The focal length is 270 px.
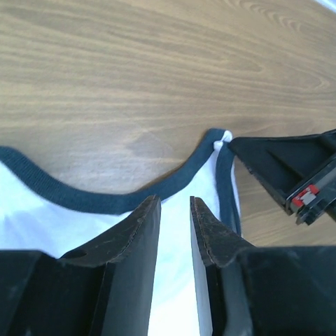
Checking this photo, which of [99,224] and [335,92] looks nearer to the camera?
[99,224]

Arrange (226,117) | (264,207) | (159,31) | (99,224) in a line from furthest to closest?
(264,207)
(226,117)
(159,31)
(99,224)

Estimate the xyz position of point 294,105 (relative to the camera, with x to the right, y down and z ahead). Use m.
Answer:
(0.180, -0.088, 0.377)

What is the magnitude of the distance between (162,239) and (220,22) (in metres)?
0.244

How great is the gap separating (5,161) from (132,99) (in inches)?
4.37

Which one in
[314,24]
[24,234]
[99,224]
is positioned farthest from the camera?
[314,24]

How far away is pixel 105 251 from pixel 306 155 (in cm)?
19.9

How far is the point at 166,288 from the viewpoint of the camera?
0.245 metres

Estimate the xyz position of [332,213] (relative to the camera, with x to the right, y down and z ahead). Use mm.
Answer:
(128, 35, 203)

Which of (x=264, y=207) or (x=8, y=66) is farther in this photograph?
(x=264, y=207)

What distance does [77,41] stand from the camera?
0.715 ft

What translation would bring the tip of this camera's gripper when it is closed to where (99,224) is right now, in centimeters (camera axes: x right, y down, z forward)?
(-5.6, 2.5, 6.2)

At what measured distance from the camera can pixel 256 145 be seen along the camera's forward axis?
24.5cm

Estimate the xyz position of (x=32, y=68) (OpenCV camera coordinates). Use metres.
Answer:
(-0.096, -0.071, 0.200)

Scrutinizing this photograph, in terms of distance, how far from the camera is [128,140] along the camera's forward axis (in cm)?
23.6

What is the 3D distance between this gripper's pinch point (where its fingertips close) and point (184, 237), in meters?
0.119

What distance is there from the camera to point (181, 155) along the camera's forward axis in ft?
0.869

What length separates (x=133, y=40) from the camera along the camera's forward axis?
9.62 inches

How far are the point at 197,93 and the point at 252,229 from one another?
0.166 m

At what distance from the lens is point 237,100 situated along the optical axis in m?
0.313

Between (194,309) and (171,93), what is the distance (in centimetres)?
20.8

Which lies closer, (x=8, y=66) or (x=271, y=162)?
(x=8, y=66)

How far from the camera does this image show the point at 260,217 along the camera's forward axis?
0.322 metres

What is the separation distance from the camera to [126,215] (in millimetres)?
112

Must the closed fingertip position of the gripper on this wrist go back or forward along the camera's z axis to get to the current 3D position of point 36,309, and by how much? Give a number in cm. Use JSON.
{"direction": "back", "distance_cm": 10.5}

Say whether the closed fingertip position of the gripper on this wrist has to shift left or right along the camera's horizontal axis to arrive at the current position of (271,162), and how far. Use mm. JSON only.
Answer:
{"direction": "right", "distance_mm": 87}

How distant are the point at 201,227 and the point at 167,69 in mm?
202
